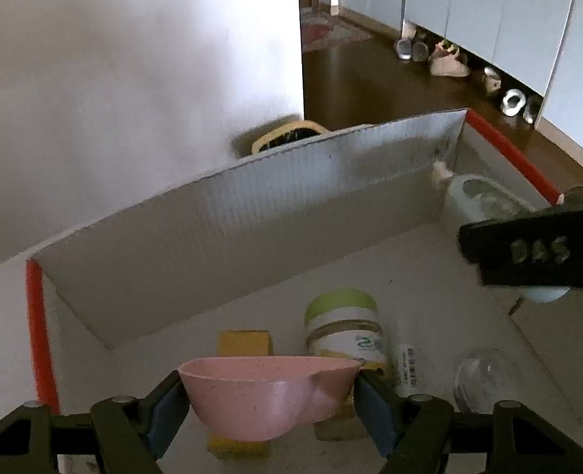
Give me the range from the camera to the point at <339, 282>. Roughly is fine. 28 cm
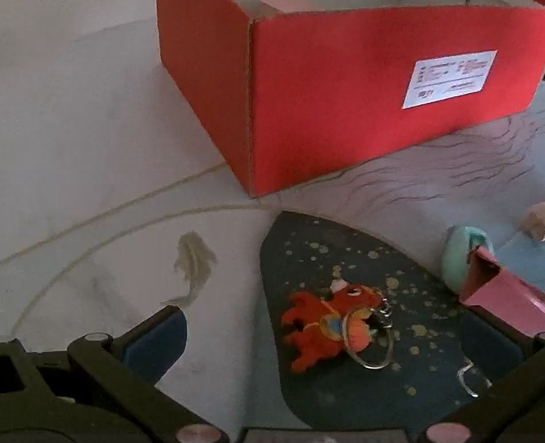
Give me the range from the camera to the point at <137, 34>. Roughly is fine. 42 cm
